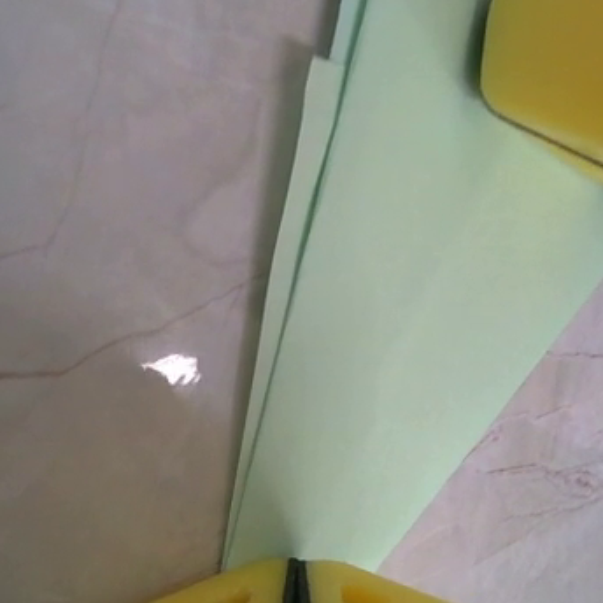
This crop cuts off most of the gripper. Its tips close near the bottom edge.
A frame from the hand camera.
Along the gripper's pointing direction, how far is the fingertip plane from the paper at (x=456, y=246) (m)? Reply in plain English.
Something like 0.024 meters.
Q: lateral offset of the paper at (x=456, y=246) from the end effector's fingertips. Give it in m. Reply in plain English.
Estimate: 0.023 meters to the right.
Looking through the gripper camera, what's the vertical distance between the gripper's aim line and the paper at (x=456, y=246) (m)? Reply in plain English.
Go 0.041 meters up.
